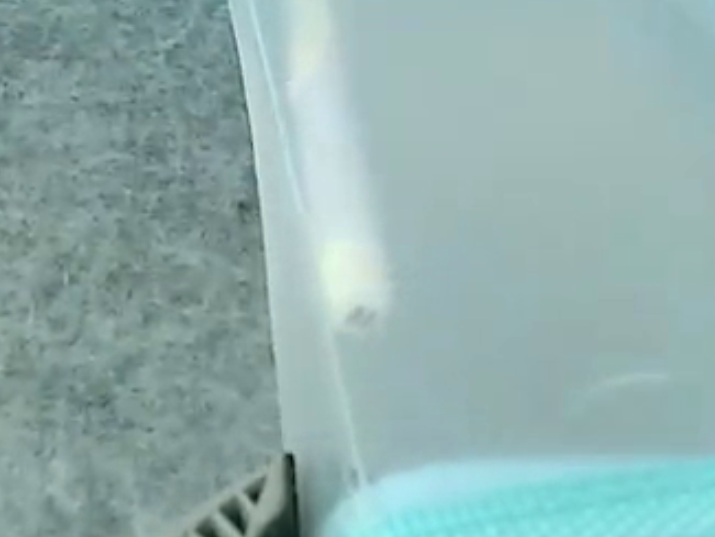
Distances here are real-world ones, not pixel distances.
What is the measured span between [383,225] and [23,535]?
83 millimetres

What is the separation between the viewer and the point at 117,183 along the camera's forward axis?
212mm

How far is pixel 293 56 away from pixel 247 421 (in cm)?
7.7

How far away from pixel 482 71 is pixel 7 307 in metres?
0.106

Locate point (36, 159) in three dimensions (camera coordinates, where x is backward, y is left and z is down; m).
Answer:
(-0.213, 0.066, -0.022)

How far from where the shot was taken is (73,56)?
0.756 feet

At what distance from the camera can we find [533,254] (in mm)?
176

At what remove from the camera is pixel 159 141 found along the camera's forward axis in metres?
0.219

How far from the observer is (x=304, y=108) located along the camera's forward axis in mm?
202

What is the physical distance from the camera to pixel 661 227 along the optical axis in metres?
0.183

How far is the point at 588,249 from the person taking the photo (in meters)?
0.178

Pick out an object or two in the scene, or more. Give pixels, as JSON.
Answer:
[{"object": "pale thin stick", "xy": [333, 179]}]

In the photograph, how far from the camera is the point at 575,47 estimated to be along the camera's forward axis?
0.221 m

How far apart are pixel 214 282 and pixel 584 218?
0.074 meters

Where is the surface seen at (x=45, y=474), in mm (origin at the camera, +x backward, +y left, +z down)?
(-178, 55, 37)
